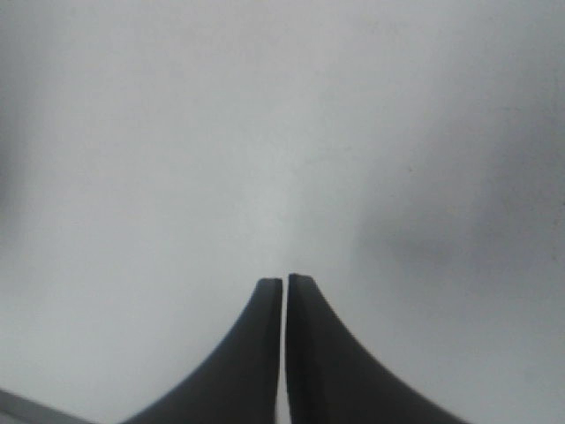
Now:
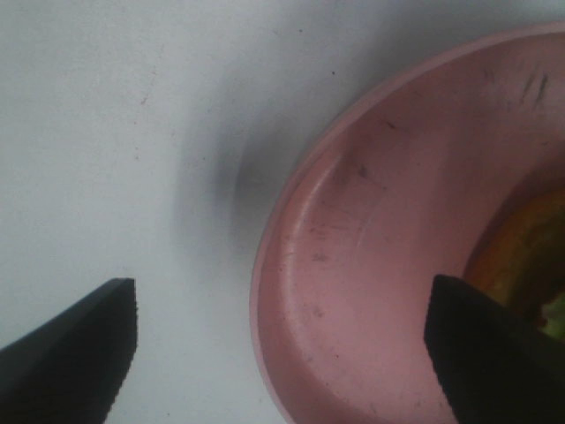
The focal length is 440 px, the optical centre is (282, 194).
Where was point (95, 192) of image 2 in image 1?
[544, 293]
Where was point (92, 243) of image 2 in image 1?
[537, 344]
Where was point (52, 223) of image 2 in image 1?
[498, 323]
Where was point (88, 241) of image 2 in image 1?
[533, 342]
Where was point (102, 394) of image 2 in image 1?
on the gripper
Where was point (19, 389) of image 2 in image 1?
on the gripper
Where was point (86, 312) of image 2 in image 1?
on the gripper
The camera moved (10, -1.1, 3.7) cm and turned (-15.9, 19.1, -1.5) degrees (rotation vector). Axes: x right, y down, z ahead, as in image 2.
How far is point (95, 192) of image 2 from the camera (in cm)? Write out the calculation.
In image 1: (544, 293)
Lens distortion: small
Without the rotation = (544, 293) rotated by (15.9, -19.1, 1.5) degrees = (368, 168)
Parallax in x = 368 - 95 = 273 px
Pixels from centre = 368 - 282 = 86 px
Depth = (focal length * move right - pixels from centre * move ahead) / parallax = (440 * 10 - 86 * 3.7) / 273 = (4400 - 318.2) / 273 = 4081.8 / 273 = 15.0 cm
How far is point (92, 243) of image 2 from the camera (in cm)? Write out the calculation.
In image 1: (537, 344)
Lens distortion: small
Without the rotation = (537, 344) rotated by (15.9, -19.1, 1.5) degrees = (358, 210)
Parallax in x = 358 - 92 = 266 px
Pixels from centre = 358 - 282 = 76 px
Depth = (focal length * move right - pixels from centre * move ahead) / parallax = (440 * 10 - 76 * 3.7) / 266 = (4400 - 281.2) / 266 = 4118.8 / 266 = 15.5 cm
